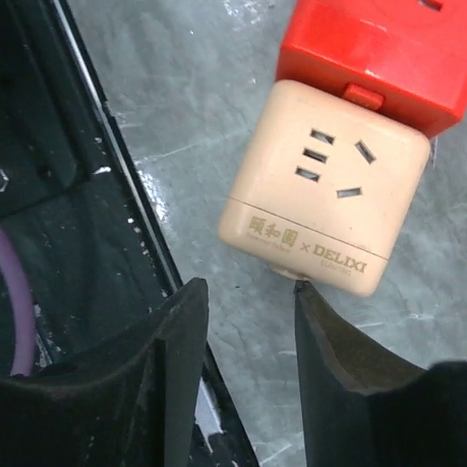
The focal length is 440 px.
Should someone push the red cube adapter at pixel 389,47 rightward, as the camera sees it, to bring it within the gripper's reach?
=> No.
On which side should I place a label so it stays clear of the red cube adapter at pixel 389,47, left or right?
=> Left.
